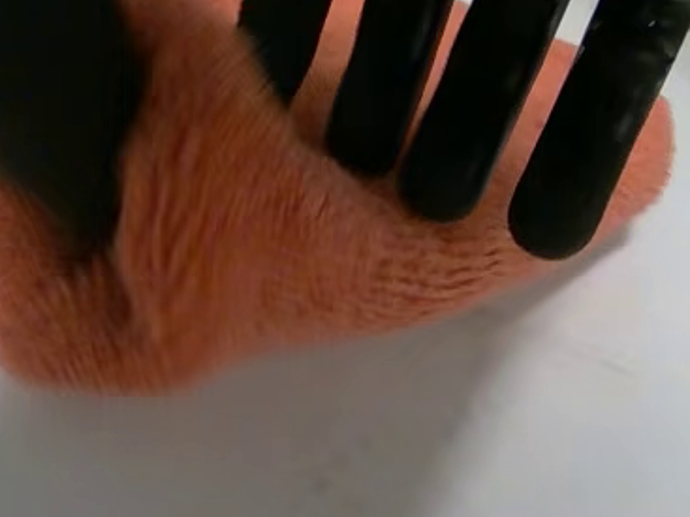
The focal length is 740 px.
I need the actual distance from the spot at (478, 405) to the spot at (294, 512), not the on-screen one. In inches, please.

2.0

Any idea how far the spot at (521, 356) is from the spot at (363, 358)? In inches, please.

1.7

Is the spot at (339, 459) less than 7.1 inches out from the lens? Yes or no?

Yes.

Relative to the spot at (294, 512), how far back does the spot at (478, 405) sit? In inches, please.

1.4

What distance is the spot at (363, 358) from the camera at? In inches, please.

5.7

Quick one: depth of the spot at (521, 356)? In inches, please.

6.7

